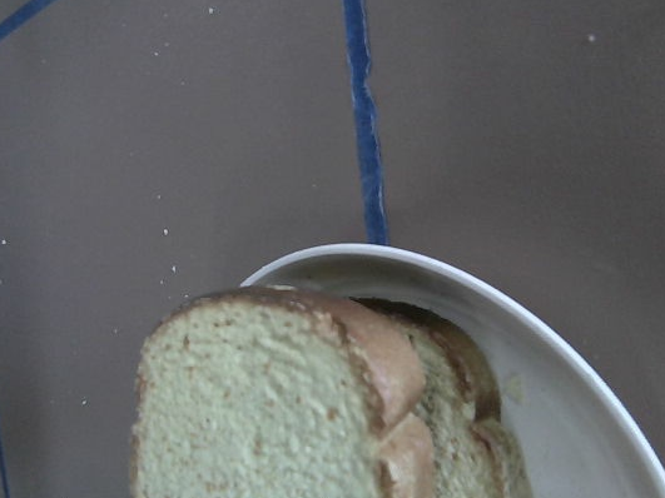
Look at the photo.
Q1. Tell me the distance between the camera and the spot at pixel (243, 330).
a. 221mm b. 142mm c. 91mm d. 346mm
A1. b

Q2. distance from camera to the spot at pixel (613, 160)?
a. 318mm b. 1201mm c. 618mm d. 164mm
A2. d

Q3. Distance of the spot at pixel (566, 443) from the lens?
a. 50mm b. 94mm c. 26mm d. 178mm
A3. d

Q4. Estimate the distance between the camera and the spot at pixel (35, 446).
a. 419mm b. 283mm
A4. a

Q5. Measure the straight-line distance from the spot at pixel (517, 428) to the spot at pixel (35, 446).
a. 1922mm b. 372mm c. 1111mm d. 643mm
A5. b

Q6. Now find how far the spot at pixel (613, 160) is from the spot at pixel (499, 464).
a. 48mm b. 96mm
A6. b

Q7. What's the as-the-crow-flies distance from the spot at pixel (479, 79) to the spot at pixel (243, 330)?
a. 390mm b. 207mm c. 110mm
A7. c

